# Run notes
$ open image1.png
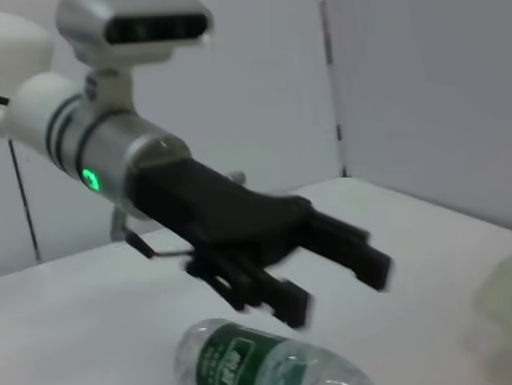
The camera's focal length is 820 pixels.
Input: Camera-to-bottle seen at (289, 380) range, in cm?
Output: 49.6 cm
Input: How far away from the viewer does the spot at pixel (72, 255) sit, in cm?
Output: 94.3 cm
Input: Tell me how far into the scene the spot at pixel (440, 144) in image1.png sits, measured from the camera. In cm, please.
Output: 88.3 cm
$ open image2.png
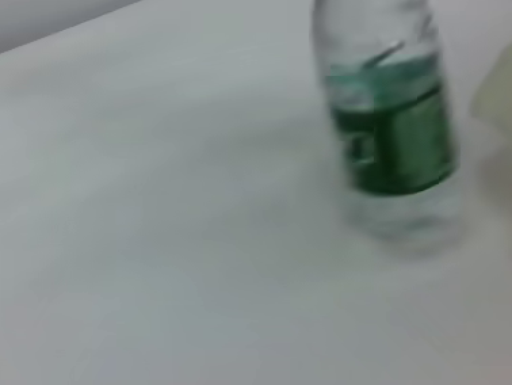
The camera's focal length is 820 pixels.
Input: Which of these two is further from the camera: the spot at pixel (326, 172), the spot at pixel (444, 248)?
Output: the spot at pixel (326, 172)
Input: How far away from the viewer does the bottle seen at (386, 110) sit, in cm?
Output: 40.3 cm
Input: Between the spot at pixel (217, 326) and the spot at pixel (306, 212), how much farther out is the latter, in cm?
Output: 7.0 cm
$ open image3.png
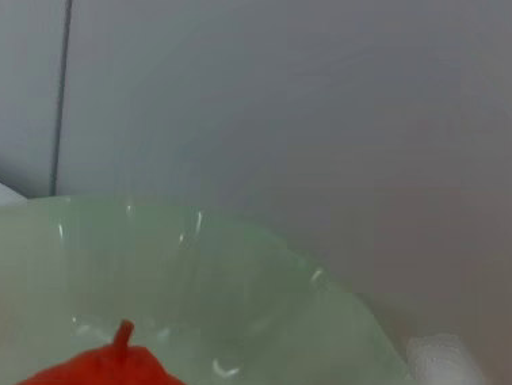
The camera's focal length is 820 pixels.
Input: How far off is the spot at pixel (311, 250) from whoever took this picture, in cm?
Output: 39.4 cm
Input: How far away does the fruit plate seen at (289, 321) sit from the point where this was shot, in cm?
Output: 36.9 cm
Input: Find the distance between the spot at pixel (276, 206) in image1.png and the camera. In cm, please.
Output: 45.9 cm
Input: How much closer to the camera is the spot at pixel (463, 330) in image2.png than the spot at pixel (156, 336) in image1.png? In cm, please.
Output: 30.5 cm
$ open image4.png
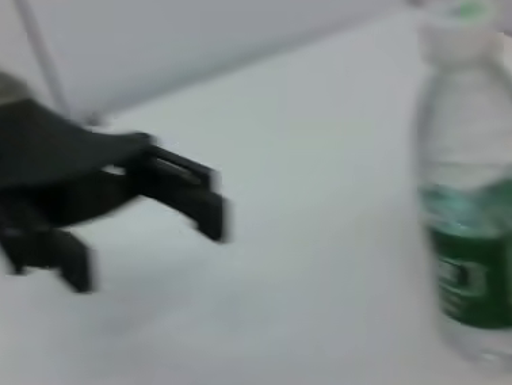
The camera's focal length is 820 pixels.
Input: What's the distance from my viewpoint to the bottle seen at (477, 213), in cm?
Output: 38.1 cm
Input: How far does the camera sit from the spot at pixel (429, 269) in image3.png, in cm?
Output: 36.3 cm
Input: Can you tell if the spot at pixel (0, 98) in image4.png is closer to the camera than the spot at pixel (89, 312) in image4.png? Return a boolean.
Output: true
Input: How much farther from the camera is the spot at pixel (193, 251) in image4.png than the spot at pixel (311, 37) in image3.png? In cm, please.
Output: 23.0 cm
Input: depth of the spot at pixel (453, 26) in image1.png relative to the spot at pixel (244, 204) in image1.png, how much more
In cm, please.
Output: 36.0 cm
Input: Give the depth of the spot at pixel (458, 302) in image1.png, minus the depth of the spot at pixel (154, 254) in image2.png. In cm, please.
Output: 18.3 cm
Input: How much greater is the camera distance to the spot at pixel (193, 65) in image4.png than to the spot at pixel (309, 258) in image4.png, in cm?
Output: 33.9 cm
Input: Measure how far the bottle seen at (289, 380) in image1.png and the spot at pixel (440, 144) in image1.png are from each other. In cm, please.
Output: 45.6 cm
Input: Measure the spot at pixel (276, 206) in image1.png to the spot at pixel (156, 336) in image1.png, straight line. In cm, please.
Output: 29.2 cm
